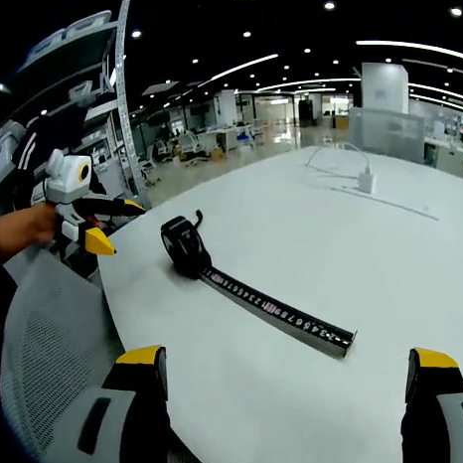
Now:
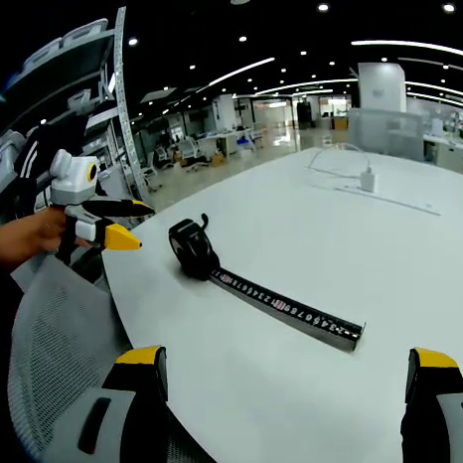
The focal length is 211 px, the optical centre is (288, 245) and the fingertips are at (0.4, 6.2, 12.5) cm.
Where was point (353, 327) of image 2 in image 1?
[344, 334]
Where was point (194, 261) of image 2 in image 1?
[185, 260]
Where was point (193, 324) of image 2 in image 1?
[183, 324]
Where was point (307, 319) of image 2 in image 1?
[297, 323]
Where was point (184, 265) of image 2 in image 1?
[176, 263]
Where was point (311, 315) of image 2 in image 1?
[301, 319]
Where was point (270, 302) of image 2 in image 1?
[261, 304]
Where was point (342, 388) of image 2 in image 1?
[332, 395]
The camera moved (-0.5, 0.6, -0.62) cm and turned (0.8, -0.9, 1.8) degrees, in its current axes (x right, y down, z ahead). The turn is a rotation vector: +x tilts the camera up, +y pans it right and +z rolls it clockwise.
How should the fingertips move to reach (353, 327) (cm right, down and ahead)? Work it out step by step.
In image 1: (344, 334)
Lens distortion: too large to triangulate
Estimated depth ~ 20.4 cm
Right of the camera ~ 6.9 cm
Down from the camera ~ 8.7 cm
From the fingertips = (right, down, depth) - fingertips = (6.9, 8.7, 20.4) - (0.4, 6.2, 12.5) = (6.5, 2.5, 7.9) cm
Between the fingers? no
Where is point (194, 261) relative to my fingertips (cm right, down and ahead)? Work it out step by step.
In image 1: (185, 260)
Lens distortion: too large to triangulate
Estimated depth ~ 29.5 cm
Right of the camera ~ -14.1 cm
Down from the camera ~ 2.4 cm
From the fingertips = (right, down, depth) - fingertips = (-14.1, 2.4, 29.5) - (0.4, 6.2, 12.5) = (-14.5, -3.8, 17.0) cm
Between the fingers? no
